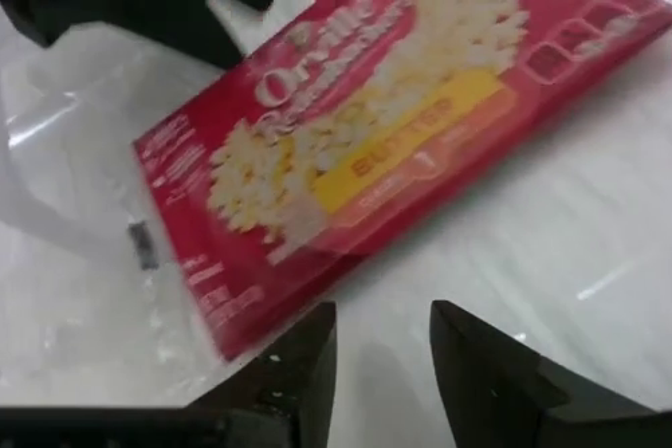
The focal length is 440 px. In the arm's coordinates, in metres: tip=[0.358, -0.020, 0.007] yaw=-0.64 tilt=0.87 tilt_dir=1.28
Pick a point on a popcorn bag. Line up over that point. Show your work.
Popcorn bag: at (372, 109)
Spot straight below the gripper: (393, 327)
Offset right in the image ≈ 0.000 m
Offset up in the image ≈ 0.067 m
Image right, in the arm's axes = (cos(yaw), sin(yaw)) = (cos(-0.64), sin(-0.64)) = (0.802, -0.597)
Image up, in the arm's axes = (-sin(yaw), cos(yaw)) = (0.597, 0.802)
Move = offset right × image right + offset up × image up = 0.000 × (0.802, -0.597) + 0.067 × (0.597, 0.802) = (0.040, 0.054) m
Goal = tip + move = (0.358, -0.020) + (0.040, 0.054) = (0.398, 0.034) m
Distance to move = √(0.040² + 0.054²) = 0.067 m
Lined up before the move (within 0.02 m)? 0.067 ≥ 0.02, so no
